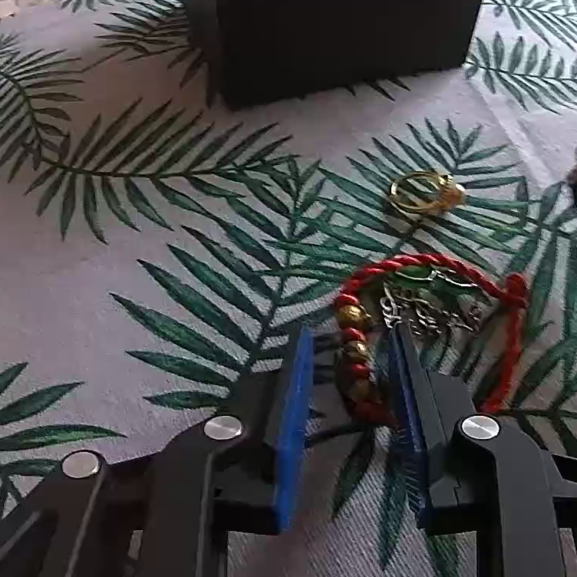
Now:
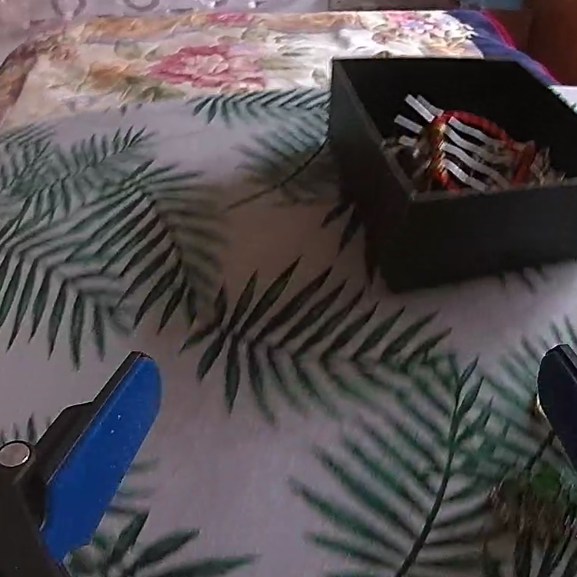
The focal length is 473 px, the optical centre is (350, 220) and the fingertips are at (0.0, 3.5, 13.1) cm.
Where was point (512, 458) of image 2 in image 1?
[364, 253]
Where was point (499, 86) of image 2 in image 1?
out of view
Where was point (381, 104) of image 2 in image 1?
out of view
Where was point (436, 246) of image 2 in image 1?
[261, 48]
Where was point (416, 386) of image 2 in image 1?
[251, 190]
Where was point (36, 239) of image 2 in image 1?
out of view
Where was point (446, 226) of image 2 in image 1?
[266, 23]
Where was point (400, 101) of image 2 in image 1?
out of view
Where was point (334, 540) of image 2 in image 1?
[158, 356]
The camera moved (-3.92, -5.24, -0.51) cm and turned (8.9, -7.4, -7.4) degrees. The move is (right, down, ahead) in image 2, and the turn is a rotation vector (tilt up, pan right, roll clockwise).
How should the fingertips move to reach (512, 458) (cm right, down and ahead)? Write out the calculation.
In image 1: (364, 253)
Lens distortion: too large to triangulate
Depth by eye ≈ 15.3 cm
Right of the camera ≈ 6.0 cm
Down from the camera ≈ 8.8 cm
From the fingertips = (right, down, depth) - fingertips = (6.0, 8.8, 15.3) - (0.0, 3.5, 13.1) = (6.0, 5.3, 2.2) cm
Between the fingers? no
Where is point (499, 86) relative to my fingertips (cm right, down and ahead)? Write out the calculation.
In image 1: out of view, so can't triangulate
Depth by eye ≈ 28.6 cm
Right of the camera ≈ 9.6 cm
Down from the camera ≈ -8.7 cm
From the fingertips = (right, down, depth) - fingertips = (9.6, -8.7, 28.6) - (0.0, 3.5, 13.1) = (9.6, -12.2, 15.5) cm
Between the fingers? no
